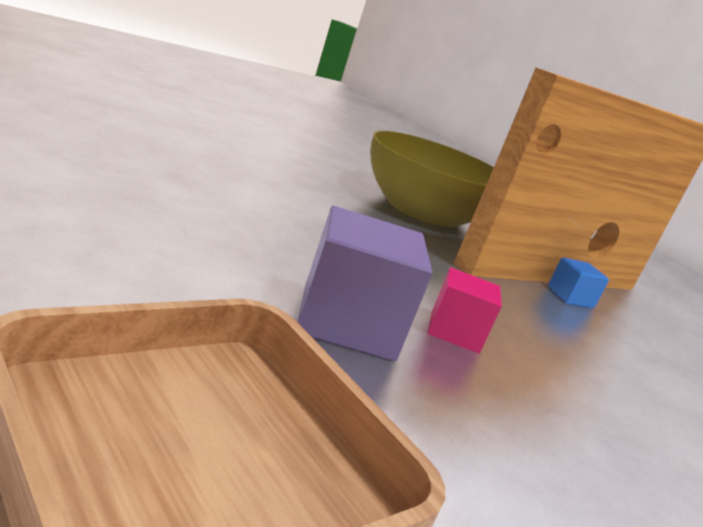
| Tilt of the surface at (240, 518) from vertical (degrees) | 90 |
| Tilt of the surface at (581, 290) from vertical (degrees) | 0 |
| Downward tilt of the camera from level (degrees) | 22 |
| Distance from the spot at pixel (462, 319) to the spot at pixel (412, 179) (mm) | 180 |
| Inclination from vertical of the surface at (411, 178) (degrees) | 14 |
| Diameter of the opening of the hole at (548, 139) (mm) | 20 |
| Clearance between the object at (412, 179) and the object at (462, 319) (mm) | 140 |
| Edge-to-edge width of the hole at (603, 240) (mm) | 30 |
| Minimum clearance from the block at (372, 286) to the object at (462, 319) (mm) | 19 |
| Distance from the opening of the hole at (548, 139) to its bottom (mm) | 4 |
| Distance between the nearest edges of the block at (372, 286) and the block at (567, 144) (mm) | 113 |
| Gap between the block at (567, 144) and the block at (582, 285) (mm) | 7 |
